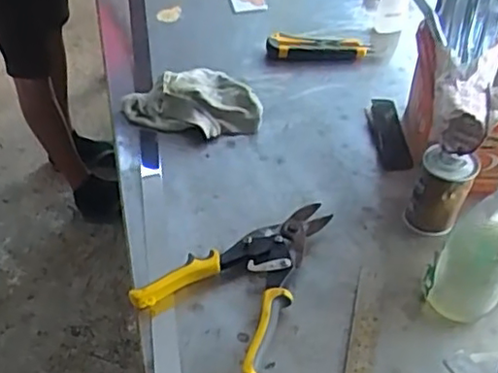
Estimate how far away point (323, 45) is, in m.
0.897
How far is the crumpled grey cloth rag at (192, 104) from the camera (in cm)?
84.4
